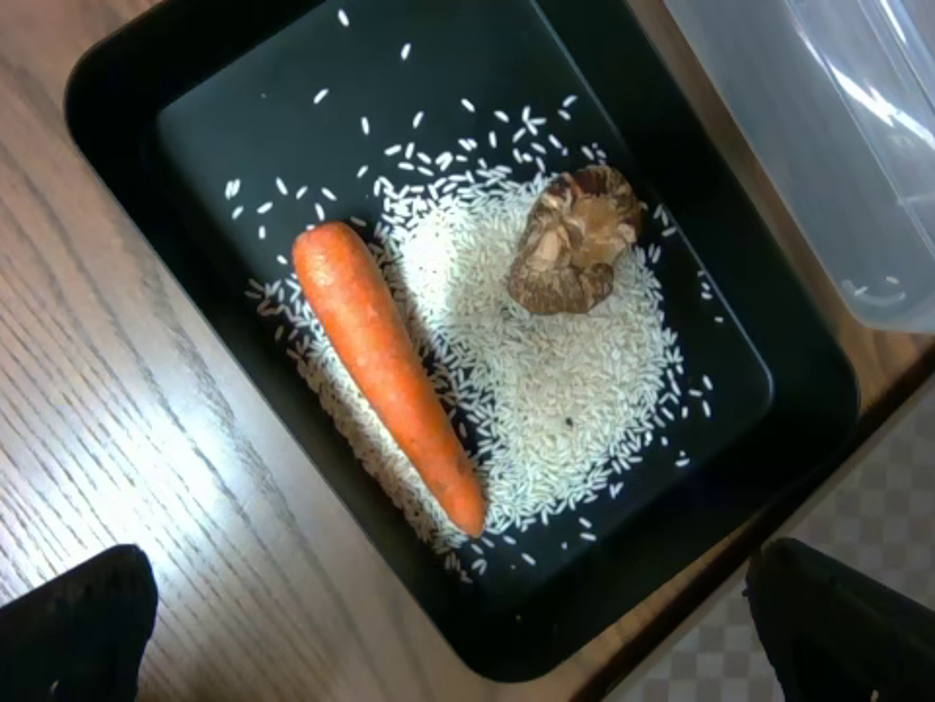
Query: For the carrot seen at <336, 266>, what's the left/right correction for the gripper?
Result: left by 4.2 centimetres
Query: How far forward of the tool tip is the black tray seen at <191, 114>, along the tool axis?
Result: about 19.1 centimetres
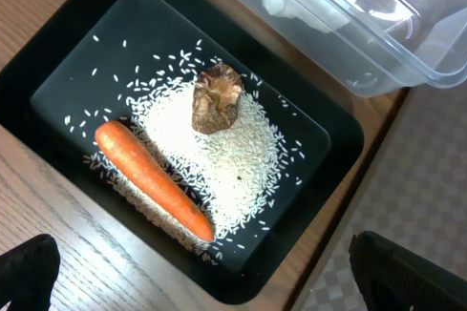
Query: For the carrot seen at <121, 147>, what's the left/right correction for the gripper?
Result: left by 6.8 centimetres
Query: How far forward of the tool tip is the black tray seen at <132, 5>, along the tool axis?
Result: about 25.1 centimetres
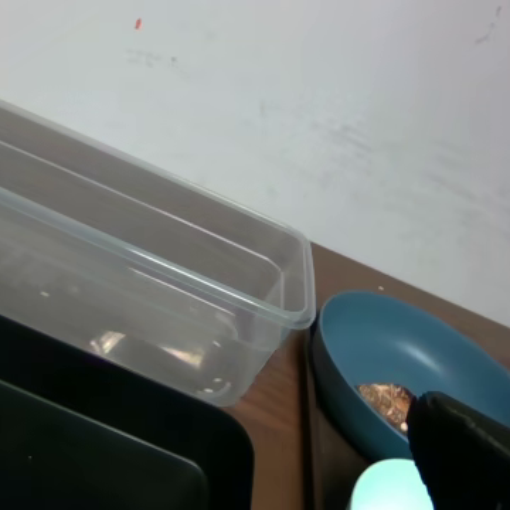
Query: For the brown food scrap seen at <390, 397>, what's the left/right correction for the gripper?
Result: right by 15.3 centimetres
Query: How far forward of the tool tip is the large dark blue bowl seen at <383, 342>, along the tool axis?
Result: about 28.8 centimetres
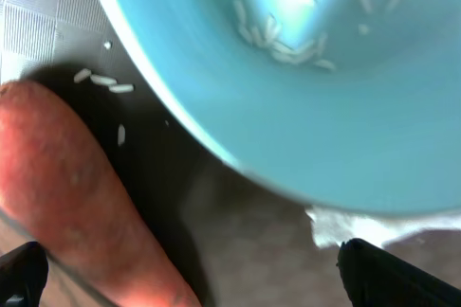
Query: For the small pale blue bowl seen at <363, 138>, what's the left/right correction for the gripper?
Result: right by 4.1 centimetres
